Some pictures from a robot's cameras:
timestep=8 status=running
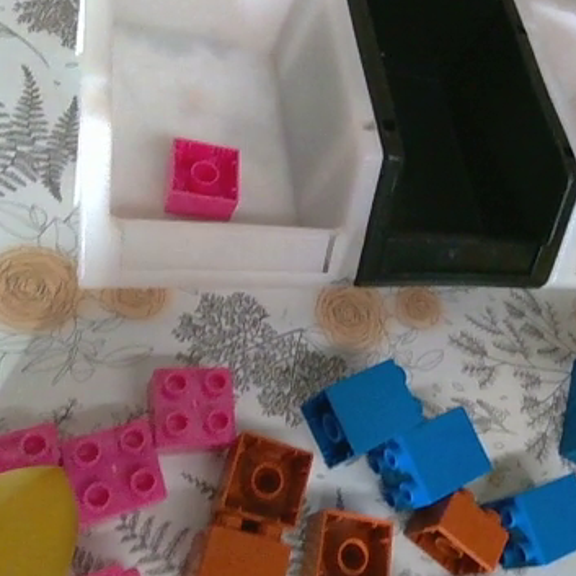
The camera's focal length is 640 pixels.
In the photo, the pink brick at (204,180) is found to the left of the gripper.
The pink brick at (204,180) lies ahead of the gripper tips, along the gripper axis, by 22.5 cm.
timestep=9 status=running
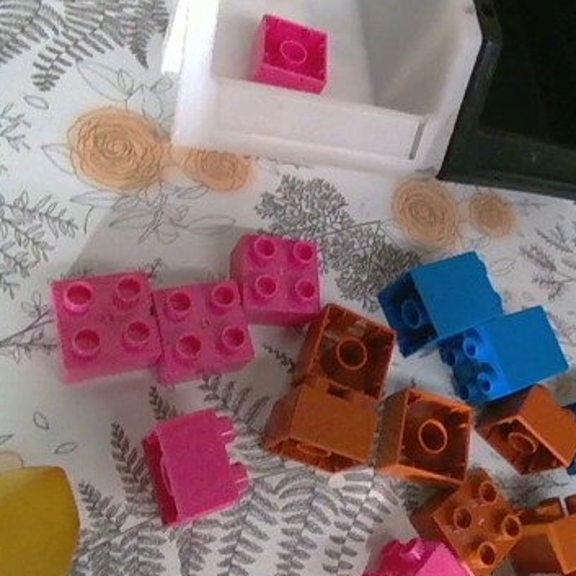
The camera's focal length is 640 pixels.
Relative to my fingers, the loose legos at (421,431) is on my right.
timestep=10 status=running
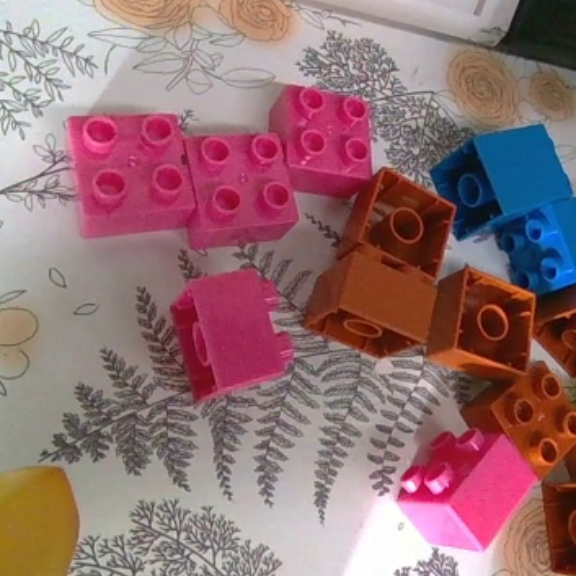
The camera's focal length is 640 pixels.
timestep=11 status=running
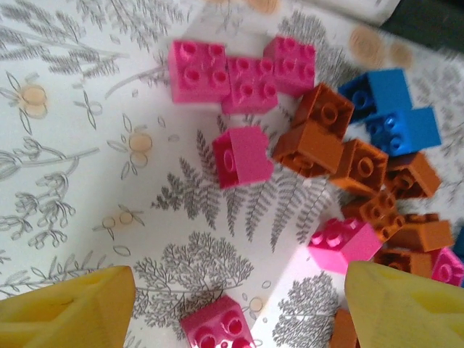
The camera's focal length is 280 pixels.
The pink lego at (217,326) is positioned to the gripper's left.
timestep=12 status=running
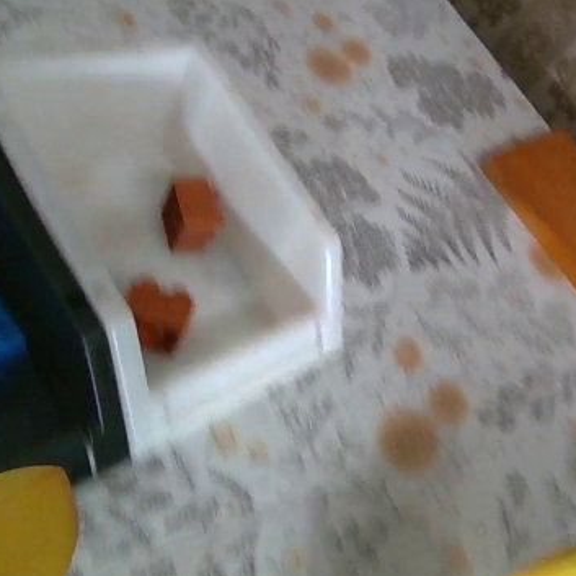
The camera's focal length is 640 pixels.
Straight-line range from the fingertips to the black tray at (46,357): 22.9 cm.
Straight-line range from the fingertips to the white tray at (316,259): 23.2 cm.
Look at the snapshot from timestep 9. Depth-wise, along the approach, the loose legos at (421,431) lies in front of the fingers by 13.3 cm.
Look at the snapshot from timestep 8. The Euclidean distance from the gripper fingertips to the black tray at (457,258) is 24.0 cm.
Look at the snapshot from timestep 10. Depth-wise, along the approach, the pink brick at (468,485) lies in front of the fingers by 7.3 cm.
